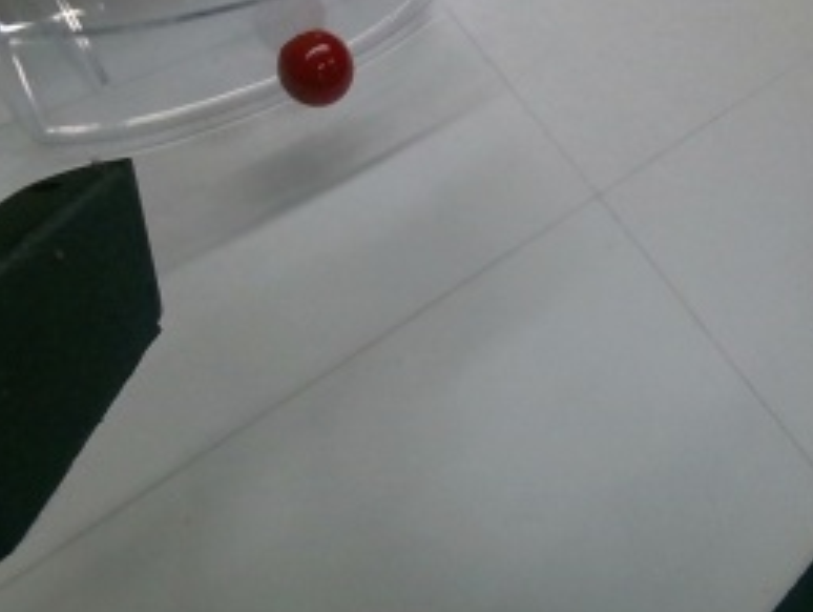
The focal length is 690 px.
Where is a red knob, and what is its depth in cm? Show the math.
Position in the image: (316, 67)
Opposite edges: (278, 69), (351, 69)
Apparent span = 351 - 278 = 73 px
Actual span: about 1.6 cm
Depth = focal length * actual span / apparent span = 690 * 1.6 / 73 = 15.1 cm
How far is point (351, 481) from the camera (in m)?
0.15
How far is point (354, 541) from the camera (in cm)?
14.5
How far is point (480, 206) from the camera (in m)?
0.19
